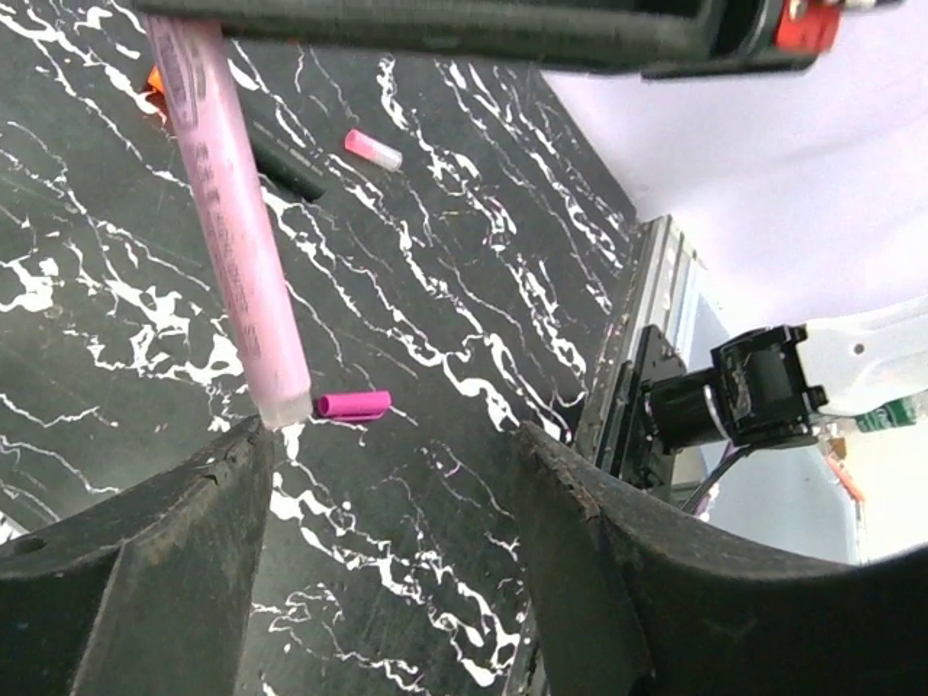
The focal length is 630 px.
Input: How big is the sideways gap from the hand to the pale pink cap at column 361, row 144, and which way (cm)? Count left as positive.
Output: +2.2
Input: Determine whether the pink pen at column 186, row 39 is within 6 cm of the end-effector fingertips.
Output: no
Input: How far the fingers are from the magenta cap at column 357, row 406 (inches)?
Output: 7.1
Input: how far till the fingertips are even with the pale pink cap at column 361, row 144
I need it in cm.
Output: 27.9
